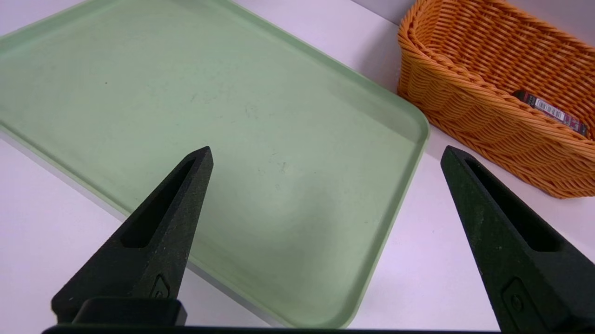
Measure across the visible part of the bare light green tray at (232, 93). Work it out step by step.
True size ≈ 38.4 cm
Opposite edges: (21, 29), (386, 240)
Size in pixels = √((386 − 21)² + (240 − 29)²) = 422 px
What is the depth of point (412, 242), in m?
0.266
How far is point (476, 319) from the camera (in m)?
0.242
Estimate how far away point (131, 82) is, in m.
0.286
